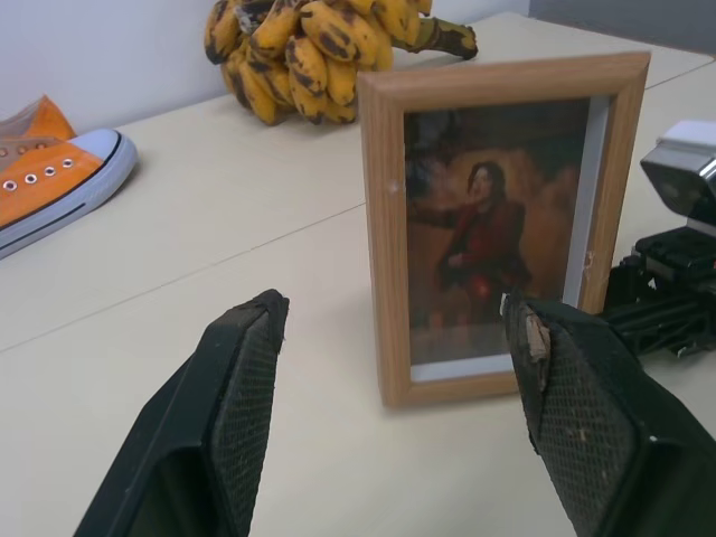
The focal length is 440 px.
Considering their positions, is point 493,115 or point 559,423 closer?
point 559,423

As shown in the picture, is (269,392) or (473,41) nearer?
(269,392)

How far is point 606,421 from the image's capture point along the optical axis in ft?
0.205

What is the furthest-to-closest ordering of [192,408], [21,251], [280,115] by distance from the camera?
[280,115] > [21,251] > [192,408]

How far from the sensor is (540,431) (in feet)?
0.276

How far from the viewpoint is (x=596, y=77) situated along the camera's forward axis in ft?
0.530

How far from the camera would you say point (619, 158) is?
0.178 m

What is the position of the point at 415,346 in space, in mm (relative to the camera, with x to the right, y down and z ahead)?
(30, 37, 221)

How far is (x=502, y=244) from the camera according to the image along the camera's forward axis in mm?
200

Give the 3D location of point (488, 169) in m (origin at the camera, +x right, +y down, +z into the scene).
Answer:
(0.055, -0.043, 0.182)

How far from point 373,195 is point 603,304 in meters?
0.132

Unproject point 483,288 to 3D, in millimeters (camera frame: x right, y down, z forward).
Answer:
(61, 7, 209)

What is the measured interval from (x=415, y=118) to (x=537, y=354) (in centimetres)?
11.3

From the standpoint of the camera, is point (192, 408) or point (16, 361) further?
point (16, 361)

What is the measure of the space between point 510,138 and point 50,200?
418 millimetres

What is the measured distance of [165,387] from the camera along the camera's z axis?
0.069 m

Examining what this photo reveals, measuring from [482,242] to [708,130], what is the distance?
0.386ft

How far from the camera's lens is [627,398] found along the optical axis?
61 mm

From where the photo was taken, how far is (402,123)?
0.163m

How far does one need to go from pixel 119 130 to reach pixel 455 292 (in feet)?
1.794

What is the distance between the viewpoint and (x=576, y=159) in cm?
18.3

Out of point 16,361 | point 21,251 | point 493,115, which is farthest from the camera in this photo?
point 21,251

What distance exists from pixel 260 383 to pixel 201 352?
14 mm
